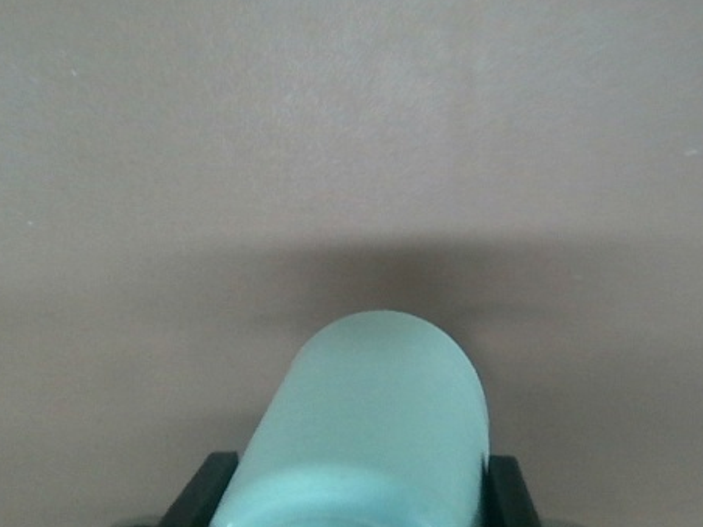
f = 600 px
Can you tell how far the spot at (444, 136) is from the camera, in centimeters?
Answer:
20.7 cm
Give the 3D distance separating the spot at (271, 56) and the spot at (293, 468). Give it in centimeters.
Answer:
14.6 cm
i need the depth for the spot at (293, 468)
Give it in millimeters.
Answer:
118 mm
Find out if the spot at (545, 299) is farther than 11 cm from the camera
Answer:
Yes
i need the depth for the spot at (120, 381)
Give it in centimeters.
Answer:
23.7 cm
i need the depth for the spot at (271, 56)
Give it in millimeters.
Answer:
211 mm
